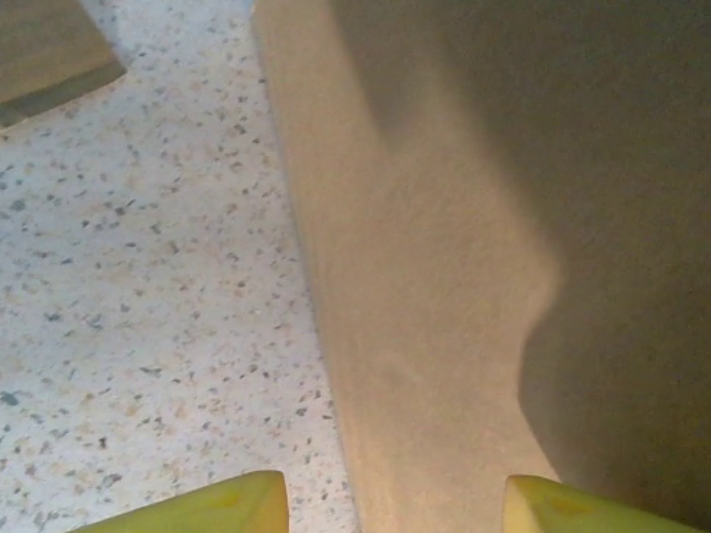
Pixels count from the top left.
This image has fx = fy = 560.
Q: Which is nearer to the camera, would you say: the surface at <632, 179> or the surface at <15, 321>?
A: the surface at <632, 179>
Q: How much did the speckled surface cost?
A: The photo can't show what the speckled surface cost, so I can't tell.
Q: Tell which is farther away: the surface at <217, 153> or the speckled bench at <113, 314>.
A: the surface at <217, 153>
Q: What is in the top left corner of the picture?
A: It is a piece of brown material that looks like cardboard.
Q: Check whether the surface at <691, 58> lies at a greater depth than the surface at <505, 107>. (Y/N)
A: N
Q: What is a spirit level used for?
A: A spirit level is used to check whether a surface is perfectly horizontal or vertical.
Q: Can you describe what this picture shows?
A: A close view from above shows a pale speckled surface with a large brown cardboard-like sheet on the right under a dark shadow, a smaller brown piece at the top left, and two yellow-green gripper fingertips at the bottom edge.
